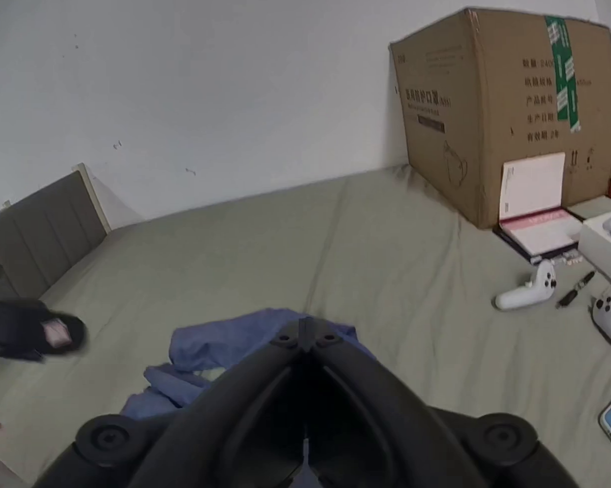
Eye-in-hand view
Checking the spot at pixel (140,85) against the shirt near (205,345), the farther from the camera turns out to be the spot at pixel (140,85).
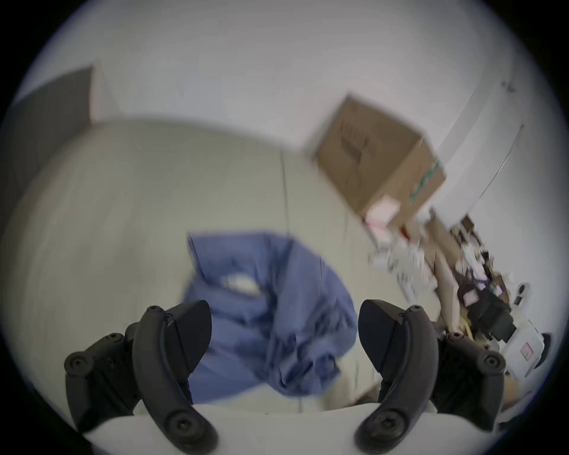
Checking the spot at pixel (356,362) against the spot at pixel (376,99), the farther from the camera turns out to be the spot at pixel (376,99).
